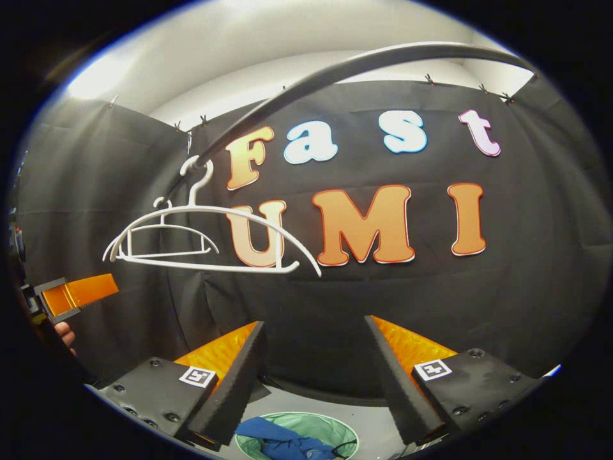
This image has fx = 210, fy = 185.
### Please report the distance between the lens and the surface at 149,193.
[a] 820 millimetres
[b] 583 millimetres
a

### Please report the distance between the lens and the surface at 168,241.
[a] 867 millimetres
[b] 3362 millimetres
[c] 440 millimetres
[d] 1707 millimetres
a

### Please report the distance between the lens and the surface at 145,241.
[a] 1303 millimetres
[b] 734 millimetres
b

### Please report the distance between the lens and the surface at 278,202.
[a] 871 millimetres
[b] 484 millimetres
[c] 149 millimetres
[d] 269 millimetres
a

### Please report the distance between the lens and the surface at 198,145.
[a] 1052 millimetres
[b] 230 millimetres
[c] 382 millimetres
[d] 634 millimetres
a

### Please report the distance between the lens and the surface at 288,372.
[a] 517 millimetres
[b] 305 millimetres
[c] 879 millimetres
c

